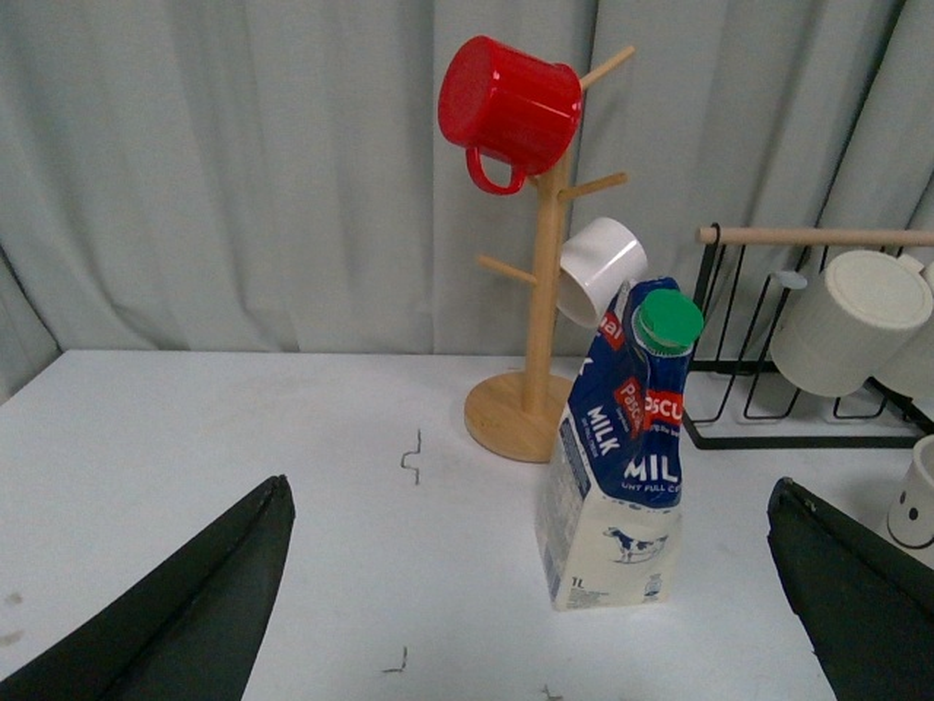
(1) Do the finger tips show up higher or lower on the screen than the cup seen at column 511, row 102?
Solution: lower
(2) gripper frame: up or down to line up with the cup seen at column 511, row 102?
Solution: up
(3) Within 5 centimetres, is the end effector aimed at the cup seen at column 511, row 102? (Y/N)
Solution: Y
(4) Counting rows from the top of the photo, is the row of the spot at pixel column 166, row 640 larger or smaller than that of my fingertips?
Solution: larger
